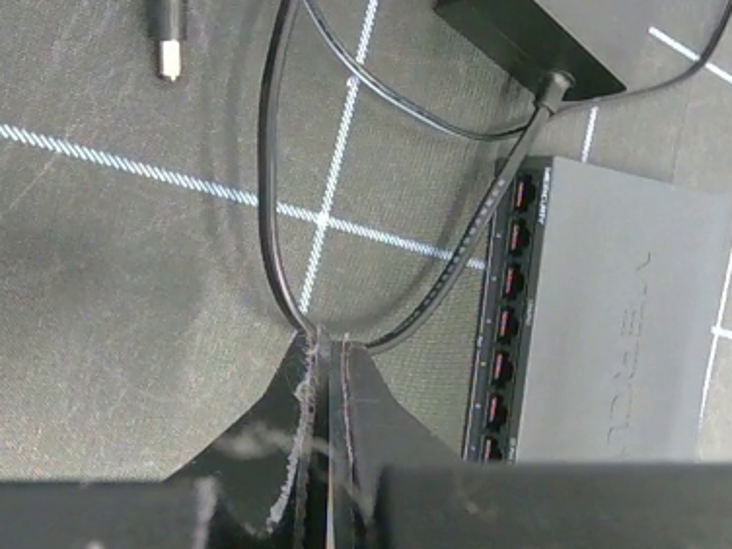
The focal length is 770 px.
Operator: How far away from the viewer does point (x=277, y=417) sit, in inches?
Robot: Roughly 4.0 in from the viewpoint.
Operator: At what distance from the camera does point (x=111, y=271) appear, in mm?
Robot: It's roughly 192 mm from the lens.
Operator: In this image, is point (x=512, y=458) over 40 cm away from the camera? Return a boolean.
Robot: False
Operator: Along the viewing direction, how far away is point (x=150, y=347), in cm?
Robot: Roughly 19.9 cm.
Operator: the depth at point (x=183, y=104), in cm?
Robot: Looks like 19.8 cm.
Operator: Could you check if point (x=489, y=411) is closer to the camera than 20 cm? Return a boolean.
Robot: False
